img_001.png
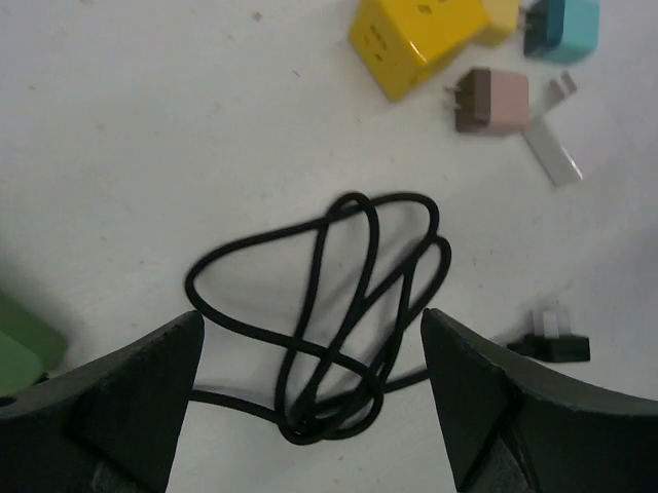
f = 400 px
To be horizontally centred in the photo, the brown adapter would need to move left.
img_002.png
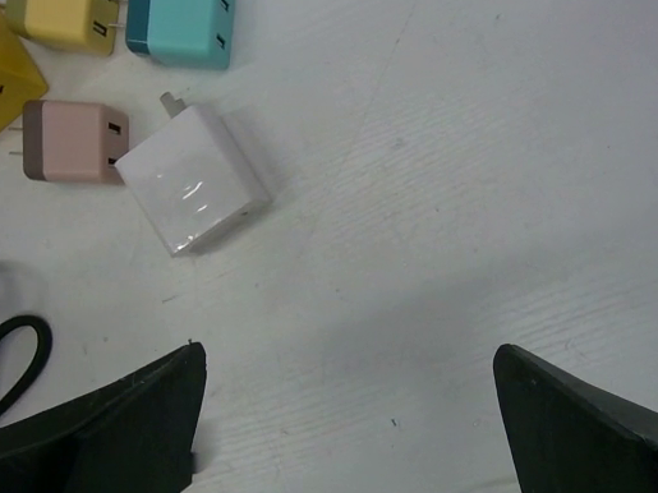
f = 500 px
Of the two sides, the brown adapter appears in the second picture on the left.
